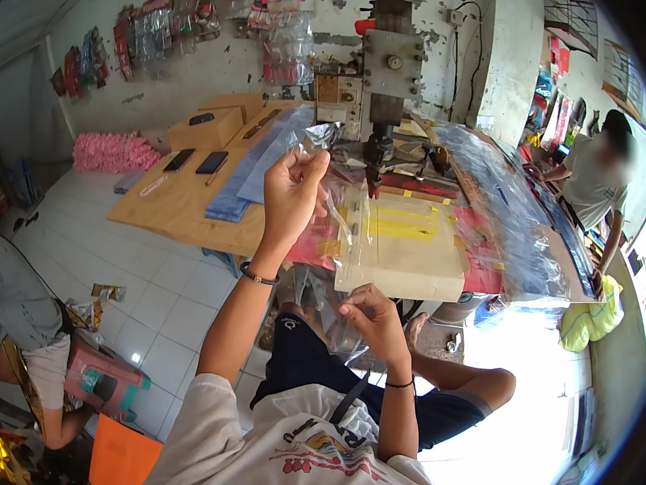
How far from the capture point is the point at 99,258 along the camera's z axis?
1.345 m

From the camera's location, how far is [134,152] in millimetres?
2105

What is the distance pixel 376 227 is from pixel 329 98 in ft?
1.409

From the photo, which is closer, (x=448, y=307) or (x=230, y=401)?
(x=230, y=401)

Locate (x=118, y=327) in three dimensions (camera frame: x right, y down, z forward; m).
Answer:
(-1.270, 0.555, 1.102)

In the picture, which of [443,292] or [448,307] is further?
[448,307]

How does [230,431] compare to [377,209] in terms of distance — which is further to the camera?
[377,209]

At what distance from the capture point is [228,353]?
0.310m

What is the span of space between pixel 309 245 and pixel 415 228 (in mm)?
281

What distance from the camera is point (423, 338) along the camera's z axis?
126.7 cm

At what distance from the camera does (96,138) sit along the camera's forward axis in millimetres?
2000

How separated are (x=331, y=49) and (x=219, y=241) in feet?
5.290

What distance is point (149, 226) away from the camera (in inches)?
22.36

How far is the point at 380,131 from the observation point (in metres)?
0.522

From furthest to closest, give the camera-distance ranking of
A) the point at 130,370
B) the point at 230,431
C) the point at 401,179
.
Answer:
the point at 130,370 > the point at 401,179 > the point at 230,431

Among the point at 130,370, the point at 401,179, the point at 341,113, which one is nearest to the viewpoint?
the point at 401,179

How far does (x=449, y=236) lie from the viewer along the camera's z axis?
60.3cm

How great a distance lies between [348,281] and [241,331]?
0.267m

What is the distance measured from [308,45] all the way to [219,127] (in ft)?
3.644

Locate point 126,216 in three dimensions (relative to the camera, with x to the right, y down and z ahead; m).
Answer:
(-0.597, -0.078, 0.583)

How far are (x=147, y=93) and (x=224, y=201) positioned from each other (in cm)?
230.0

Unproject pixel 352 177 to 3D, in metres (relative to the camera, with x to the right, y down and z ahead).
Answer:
(0.038, -0.080, 0.303)

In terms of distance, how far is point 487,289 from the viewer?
0.497 meters
